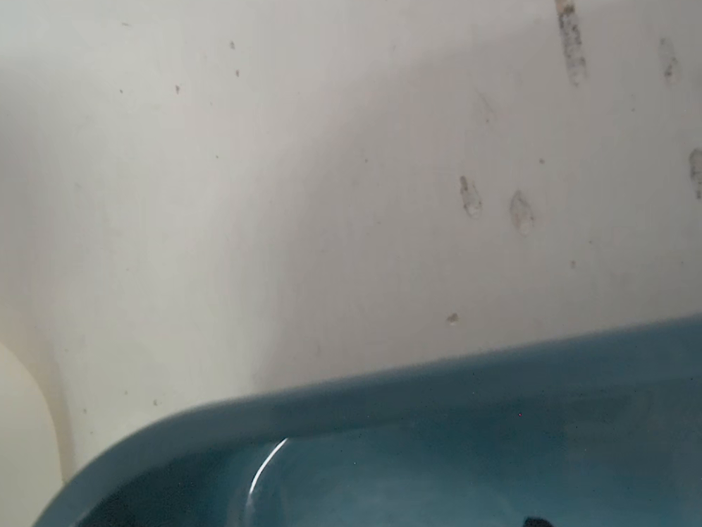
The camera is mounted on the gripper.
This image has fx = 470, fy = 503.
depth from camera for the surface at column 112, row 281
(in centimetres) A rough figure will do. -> 13 cm.
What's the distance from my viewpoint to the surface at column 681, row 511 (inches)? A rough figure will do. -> 5 in.
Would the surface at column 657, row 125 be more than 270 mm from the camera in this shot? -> Nope.
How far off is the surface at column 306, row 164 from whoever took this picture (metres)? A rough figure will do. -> 0.13 m.
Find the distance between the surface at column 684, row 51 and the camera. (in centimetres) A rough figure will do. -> 12 cm.
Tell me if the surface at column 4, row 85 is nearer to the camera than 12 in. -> Yep.
